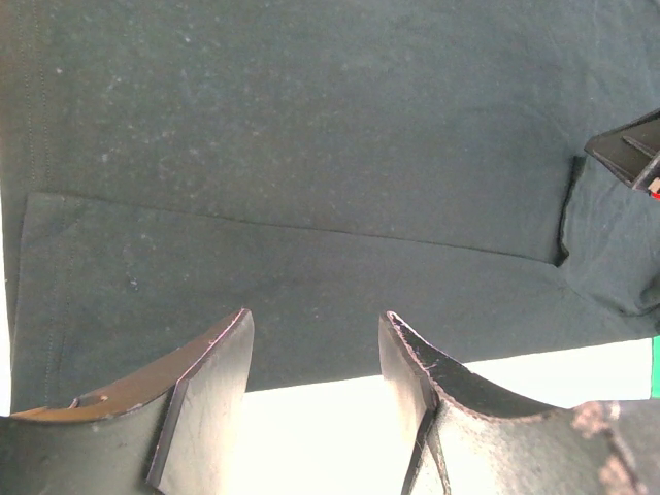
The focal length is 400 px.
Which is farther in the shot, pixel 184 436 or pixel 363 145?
pixel 363 145

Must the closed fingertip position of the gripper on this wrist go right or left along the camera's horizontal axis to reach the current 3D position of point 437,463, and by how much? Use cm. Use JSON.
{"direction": "right", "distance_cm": 2.5}

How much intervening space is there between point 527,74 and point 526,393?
0.988 ft

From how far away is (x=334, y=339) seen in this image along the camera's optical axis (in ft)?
0.963

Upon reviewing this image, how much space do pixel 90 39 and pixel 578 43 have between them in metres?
0.392

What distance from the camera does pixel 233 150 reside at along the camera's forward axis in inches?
9.63

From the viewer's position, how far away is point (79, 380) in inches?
8.81

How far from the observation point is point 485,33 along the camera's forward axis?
1.040ft

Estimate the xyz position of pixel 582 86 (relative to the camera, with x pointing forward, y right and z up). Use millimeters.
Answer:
(375, 232, 156)

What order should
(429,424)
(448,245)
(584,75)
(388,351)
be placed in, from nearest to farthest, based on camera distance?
(429,424), (388,351), (448,245), (584,75)

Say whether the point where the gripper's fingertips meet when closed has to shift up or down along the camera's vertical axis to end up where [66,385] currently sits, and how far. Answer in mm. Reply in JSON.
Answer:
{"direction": "down", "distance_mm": 50}

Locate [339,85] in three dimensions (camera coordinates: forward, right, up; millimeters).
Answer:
(269, 2, 111)

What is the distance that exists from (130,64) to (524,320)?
376 millimetres

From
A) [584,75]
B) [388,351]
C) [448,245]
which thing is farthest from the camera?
[584,75]

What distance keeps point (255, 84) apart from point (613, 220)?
0.395m

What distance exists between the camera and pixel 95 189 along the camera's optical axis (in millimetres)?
216

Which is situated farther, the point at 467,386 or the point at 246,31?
the point at 246,31

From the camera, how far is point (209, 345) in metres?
0.105

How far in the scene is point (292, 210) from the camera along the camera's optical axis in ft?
0.874

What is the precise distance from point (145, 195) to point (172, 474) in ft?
0.613

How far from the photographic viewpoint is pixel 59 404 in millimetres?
220

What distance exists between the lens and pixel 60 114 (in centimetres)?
20.4

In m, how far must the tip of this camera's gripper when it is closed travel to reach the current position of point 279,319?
0.130

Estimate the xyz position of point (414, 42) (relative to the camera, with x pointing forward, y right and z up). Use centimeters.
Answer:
(29.0, 5.6, 15.1)

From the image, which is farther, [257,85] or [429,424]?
[257,85]

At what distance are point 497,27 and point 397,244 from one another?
19.6 centimetres

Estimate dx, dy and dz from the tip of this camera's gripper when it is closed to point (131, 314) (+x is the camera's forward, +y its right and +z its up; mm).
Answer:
(83, -111, -12)
